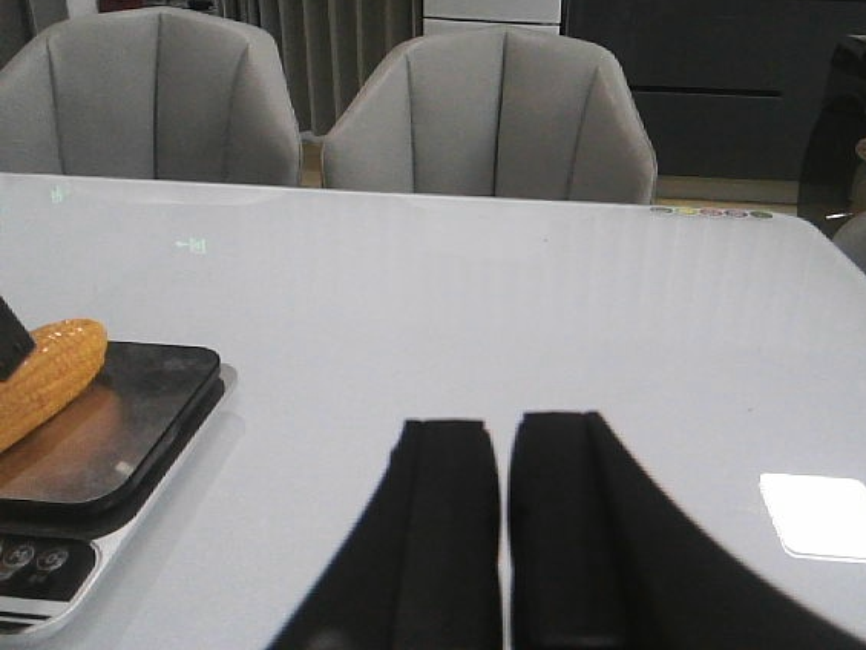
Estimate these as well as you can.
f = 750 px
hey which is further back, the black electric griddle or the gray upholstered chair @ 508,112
gray upholstered chair
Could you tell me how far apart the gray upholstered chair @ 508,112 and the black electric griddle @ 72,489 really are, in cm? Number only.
90.7
